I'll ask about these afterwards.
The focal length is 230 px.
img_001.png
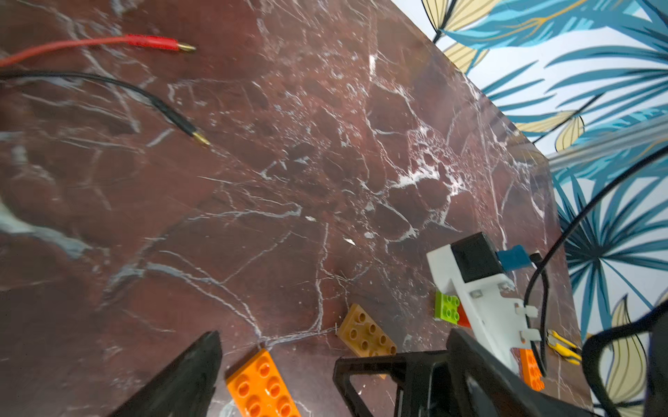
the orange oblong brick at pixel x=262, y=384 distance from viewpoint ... 0.17 metres.
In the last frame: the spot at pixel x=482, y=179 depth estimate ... 0.44 metres.
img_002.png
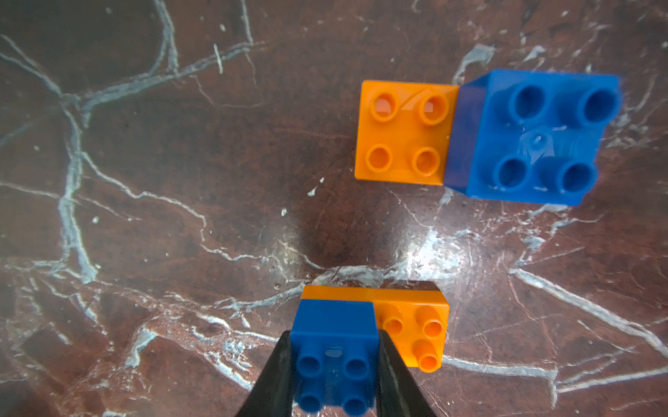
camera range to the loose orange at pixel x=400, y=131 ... 0.08 metres.
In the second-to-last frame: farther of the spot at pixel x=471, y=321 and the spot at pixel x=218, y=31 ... The spot at pixel x=218, y=31.
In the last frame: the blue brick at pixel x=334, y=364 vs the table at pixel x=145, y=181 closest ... The blue brick.
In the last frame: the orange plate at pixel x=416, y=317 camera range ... 0.10 metres.
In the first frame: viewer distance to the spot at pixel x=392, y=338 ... 0.25 metres.
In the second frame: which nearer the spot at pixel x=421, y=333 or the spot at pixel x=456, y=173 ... The spot at pixel x=456, y=173.
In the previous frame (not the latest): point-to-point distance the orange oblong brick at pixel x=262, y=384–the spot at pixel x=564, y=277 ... 0.71 metres.
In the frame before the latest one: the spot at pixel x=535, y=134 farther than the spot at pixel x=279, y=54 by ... 0.39 metres.
